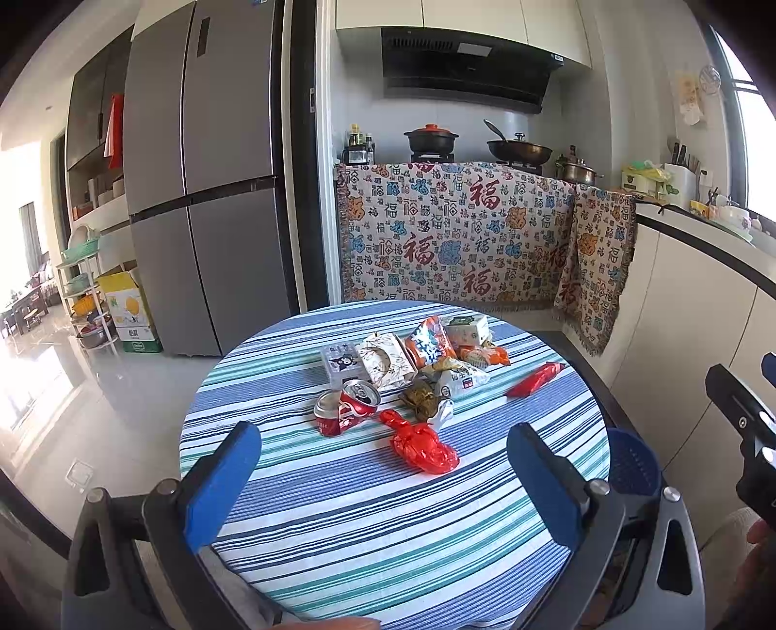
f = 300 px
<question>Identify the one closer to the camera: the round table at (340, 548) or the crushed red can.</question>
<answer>the round table</answer>
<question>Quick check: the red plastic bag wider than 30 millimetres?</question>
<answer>yes</answer>
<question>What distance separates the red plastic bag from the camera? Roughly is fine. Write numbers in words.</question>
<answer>two hundred ninety-nine millimetres</answer>
